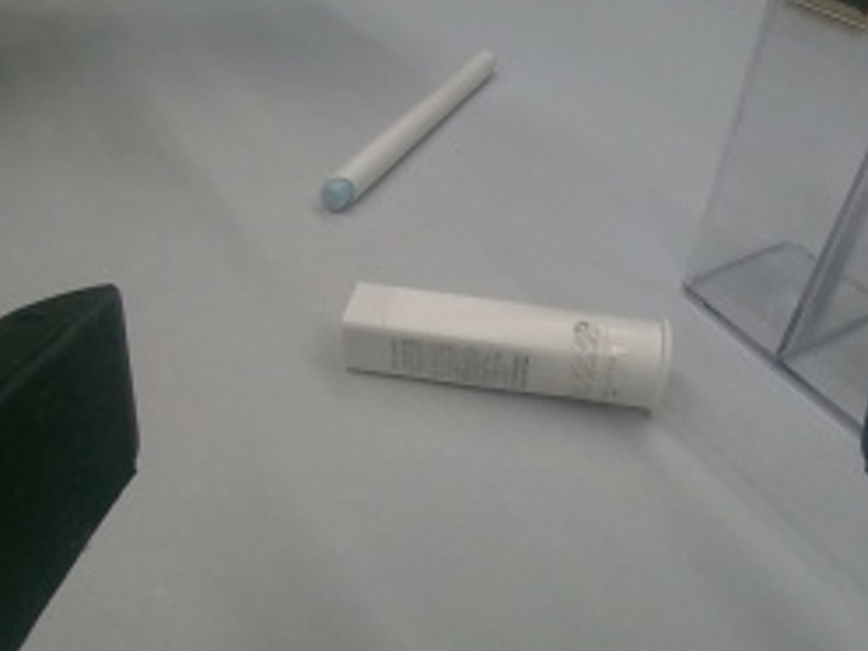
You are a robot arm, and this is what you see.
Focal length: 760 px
From the viewpoint of this photo, the white tube at (435, 337) is 8in away.
Based on the photo, the length of the white tube at (435, 337) is estimated at 3in.
The z-distance from the camera to the white marker at (358, 176) is 11in.
The distance separating the white marker at (358, 176) and the white tube at (435, 337) is roughly 4in.
